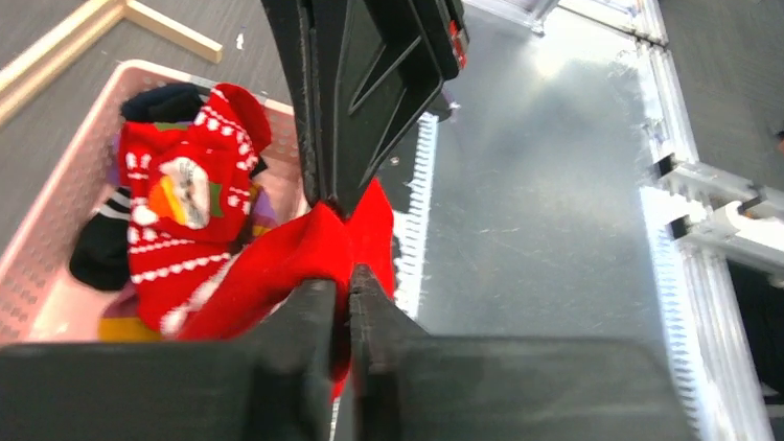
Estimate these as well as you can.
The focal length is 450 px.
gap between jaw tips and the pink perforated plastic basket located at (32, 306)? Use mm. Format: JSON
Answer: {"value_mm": 355}
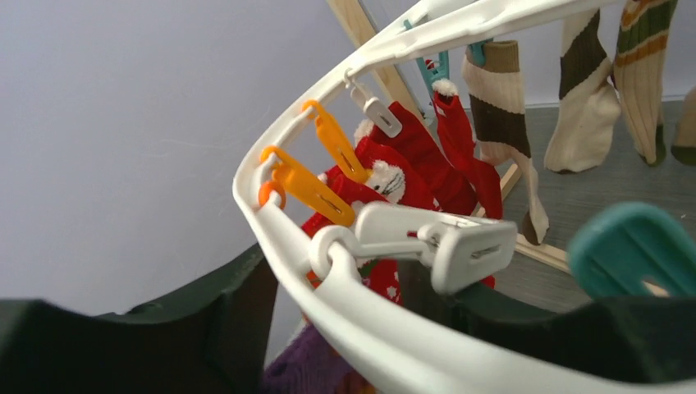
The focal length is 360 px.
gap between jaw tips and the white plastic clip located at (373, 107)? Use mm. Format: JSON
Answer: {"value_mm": 111}
